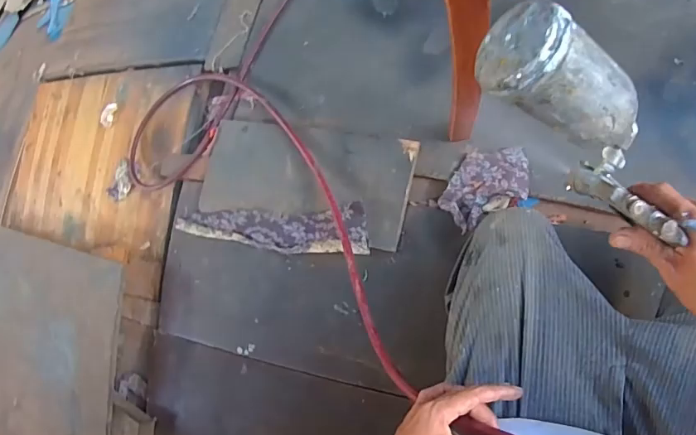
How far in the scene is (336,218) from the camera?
2.524ft

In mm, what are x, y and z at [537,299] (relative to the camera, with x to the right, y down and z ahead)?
(207, 89, 524)

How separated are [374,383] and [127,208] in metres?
0.664

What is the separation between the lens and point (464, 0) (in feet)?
1.491

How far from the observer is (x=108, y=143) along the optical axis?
44.08 inches

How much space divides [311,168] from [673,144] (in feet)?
1.902

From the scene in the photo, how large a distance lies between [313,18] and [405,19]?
0.184 m

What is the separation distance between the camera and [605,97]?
32.0 cm

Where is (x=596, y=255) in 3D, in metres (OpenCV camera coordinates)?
(0.353, 0.051, 0.663)

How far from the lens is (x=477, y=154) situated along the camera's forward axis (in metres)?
0.747

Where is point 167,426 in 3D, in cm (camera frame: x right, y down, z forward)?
(-37.9, 40.0, 91.6)

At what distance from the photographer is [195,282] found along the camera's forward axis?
0.926 meters

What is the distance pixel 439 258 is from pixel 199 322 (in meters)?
0.468

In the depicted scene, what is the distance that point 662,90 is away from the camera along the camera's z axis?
0.701 m

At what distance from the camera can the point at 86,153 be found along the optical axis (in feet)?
3.781

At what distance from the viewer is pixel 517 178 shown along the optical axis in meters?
0.720
